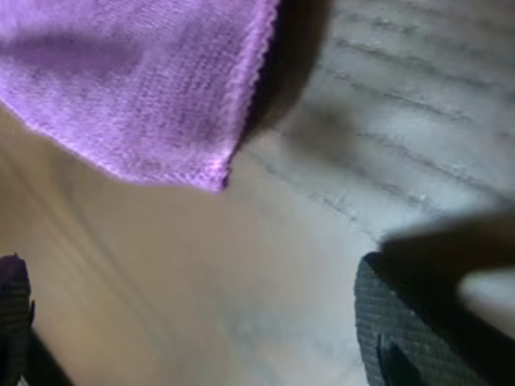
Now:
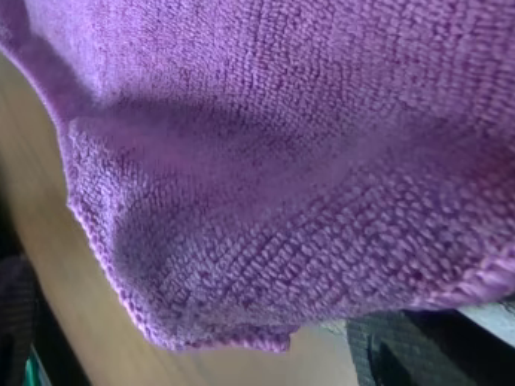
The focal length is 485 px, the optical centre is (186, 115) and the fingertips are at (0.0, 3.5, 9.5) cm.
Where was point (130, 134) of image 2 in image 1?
[34, 55]
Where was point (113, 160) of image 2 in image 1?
[29, 77]
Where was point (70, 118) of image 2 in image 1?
out of view
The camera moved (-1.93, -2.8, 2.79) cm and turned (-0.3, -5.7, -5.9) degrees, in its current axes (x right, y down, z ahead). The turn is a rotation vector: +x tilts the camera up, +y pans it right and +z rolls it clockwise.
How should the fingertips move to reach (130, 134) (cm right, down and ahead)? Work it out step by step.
Same point in image 1: (34, 55)
Lens distortion: small
Corrected for the turn = (34, 55) rotated by (0.3, 5.7, 5.9) degrees = (92, 41)
Parallax in y = 41 - 134 = -93 px
Pixels from centre = 41 - 115 = -74 px
Depth = (focal length × move down - pixels from centre × move ahead) / parallax = (485 × (-2.8) - (-74) × 2.79) / (-93) = (-1358 - (-206.46)) / (-93) = -1151.54 / (-93) = 12.4 cm
Right of the camera = (x - centre x) × depth / focal length = (130 - 186) × 12.4 / 485 = -1.4 cm
Down from the camera = (y - centre y) × depth / focal length = (134 - 115) × 12.4 / 485 = 0.5 cm
From the fingertips = (right, down, depth) - fingertips = (-1.4, 0.5, 12.4) - (0.0, 3.5, 9.5) = (-1.4, -3.0, 2.9) cm
Is that point where the fingertips would close? no
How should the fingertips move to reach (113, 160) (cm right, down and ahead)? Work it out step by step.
Same point in image 1: (29, 77)
Lens distortion: small
Corrected for the turn = (29, 77) rotated by (0.3, 5.7, 5.9) degrees = (85, 62)
Parallax in y = 62 - 160 = -98 px
Pixels from centre = 62 - 115 = -53 px
Depth = (focal length × move down - pixels from centre × move ahead) / parallax = (485 × (-2.8) - (-53) × 2.79) / (-98) = (-1358 - (-147.87)) / (-98) = -1210.13 / (-98) = 12.3 cm
Right of the camera = (x - centre x) × depth / focal length = (113 - 186) × 12.3 / 485 = -1.9 cm
Down from the camera = (y - centre y) × depth / focal length = (160 - 115) × 12.3 / 485 = 1.1 cm
From the fingertips = (right, down, depth) - fingertips = (-1.9, 1.1, 12.3) - (0.0, 3.5, 9.5) = (-1.9, -2.4, 2.8) cm
Is that point where the fingertips would close? no
